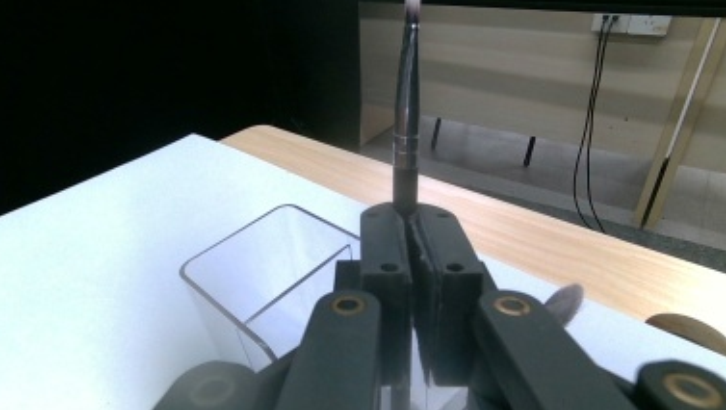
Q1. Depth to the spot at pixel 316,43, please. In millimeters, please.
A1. 1264

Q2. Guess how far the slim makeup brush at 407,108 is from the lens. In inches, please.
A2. 3.4

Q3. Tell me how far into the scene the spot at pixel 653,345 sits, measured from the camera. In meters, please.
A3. 0.232

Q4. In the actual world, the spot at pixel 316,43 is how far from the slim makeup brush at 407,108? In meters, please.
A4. 1.276

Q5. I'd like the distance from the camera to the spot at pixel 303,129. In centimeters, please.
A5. 148.2

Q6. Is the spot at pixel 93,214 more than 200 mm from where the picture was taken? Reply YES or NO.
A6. YES

